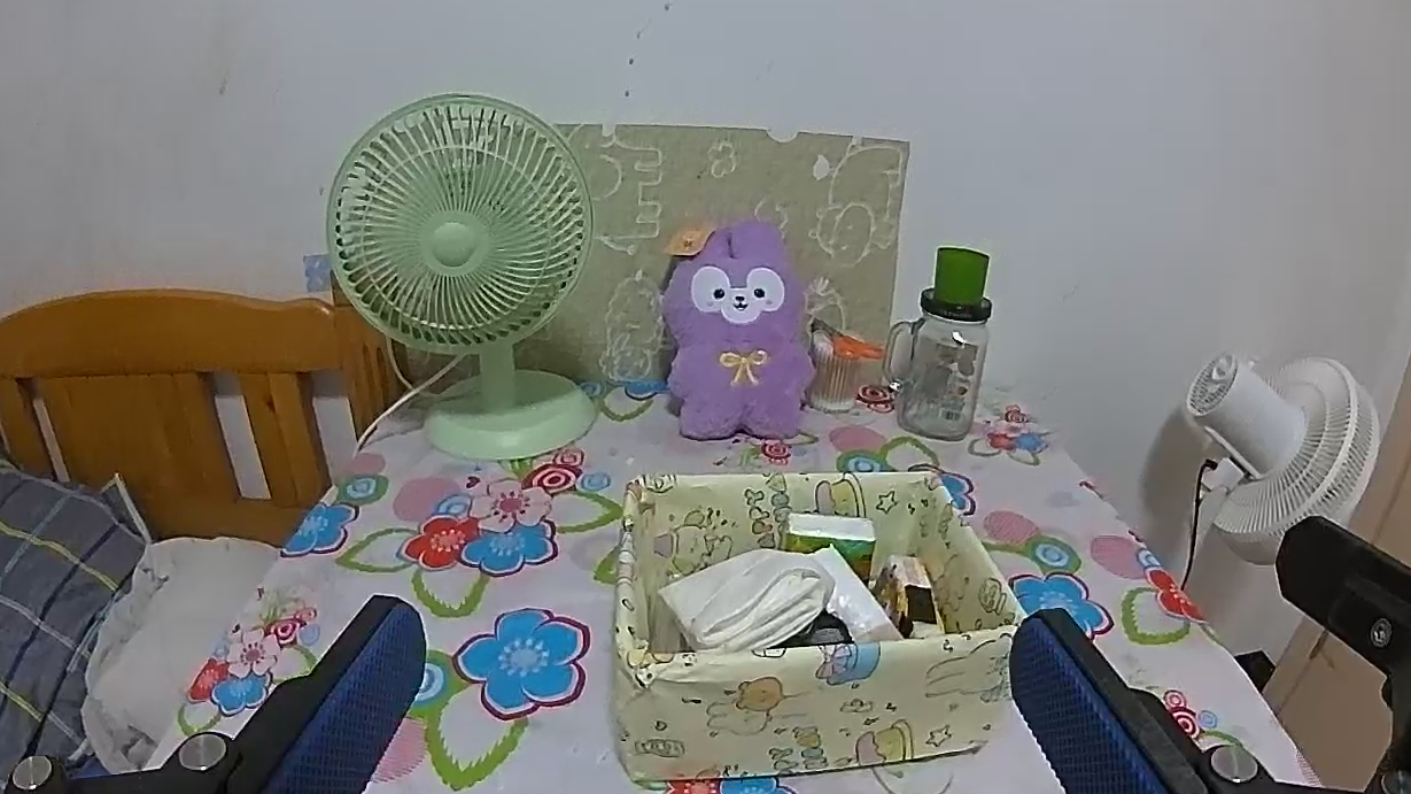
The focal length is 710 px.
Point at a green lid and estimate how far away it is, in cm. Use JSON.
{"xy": [961, 276], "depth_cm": 64.2}
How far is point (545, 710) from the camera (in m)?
0.372
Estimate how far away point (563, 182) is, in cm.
52.4
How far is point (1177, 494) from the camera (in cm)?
93.3
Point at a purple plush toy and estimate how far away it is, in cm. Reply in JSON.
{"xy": [739, 333], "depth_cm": 67.2}
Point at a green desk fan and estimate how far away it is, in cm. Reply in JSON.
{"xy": [466, 264], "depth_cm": 51.5}
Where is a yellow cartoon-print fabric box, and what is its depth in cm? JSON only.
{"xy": [799, 719], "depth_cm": 30.7}
